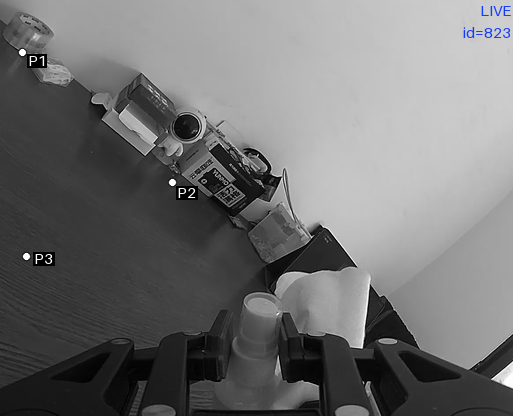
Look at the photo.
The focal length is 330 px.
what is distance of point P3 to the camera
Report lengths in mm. 223 mm.
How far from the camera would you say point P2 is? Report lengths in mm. 643 mm.
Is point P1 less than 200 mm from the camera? Nope.
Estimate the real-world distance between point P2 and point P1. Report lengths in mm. 398 mm.
